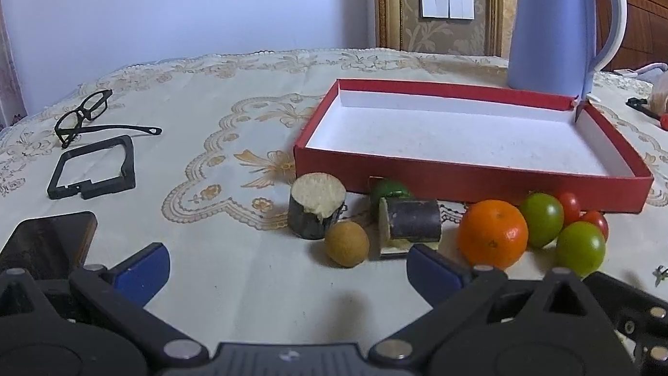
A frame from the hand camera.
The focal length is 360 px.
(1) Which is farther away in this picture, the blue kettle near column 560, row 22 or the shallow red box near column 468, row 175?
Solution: blue kettle
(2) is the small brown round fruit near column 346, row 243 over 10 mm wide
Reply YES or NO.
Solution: YES
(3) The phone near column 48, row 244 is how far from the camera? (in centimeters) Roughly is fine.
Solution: 22
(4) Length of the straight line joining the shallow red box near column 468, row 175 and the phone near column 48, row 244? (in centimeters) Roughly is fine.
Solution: 31
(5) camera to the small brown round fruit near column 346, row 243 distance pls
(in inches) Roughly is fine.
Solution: 8
